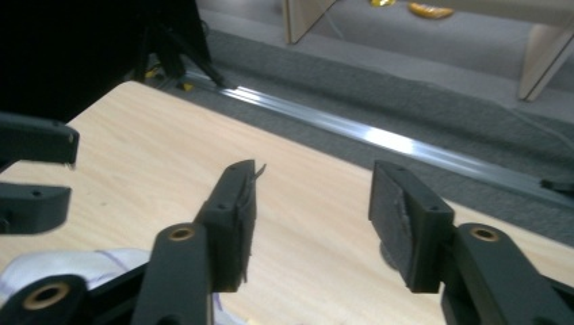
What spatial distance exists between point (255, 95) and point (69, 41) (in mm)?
740

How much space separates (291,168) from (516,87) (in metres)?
1.456

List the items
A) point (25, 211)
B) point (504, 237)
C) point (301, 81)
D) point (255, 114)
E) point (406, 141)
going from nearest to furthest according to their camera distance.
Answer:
point (504, 237), point (25, 211), point (406, 141), point (255, 114), point (301, 81)

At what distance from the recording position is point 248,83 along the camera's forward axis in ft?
4.945

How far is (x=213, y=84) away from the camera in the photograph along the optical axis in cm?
150.8

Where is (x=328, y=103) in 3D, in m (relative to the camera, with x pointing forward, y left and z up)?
(1.372, -0.195, 0.274)

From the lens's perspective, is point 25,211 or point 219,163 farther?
point 219,163

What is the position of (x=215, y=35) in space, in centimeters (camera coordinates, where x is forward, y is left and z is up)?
(180.5, 43.4, 77.8)

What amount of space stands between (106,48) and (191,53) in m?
0.344

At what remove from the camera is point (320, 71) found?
1521mm

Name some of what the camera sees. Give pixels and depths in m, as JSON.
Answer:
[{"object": "cloth", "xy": [87, 266], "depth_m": 0.146}, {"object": "metal floor rail", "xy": [378, 138], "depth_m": 1.206}]

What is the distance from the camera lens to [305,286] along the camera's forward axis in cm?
31.0

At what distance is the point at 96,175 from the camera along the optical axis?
421 millimetres

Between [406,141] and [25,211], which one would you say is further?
[406,141]

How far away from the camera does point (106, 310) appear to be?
0.057 metres

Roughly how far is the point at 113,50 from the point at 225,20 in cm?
87.8

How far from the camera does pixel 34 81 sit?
0.975 meters

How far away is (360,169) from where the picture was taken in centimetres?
39.2
